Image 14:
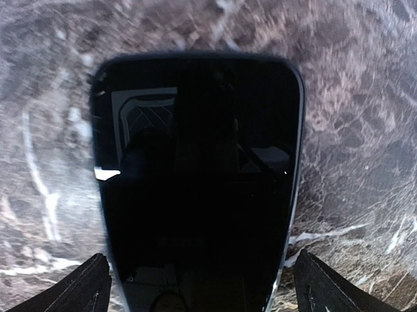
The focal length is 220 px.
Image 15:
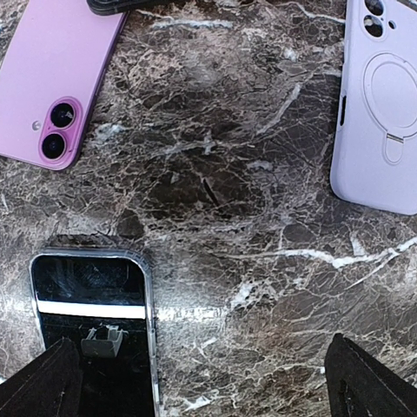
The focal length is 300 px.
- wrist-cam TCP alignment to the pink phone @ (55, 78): Left by 8 cm; up by 9 cm
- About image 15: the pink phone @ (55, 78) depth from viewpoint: 15 cm
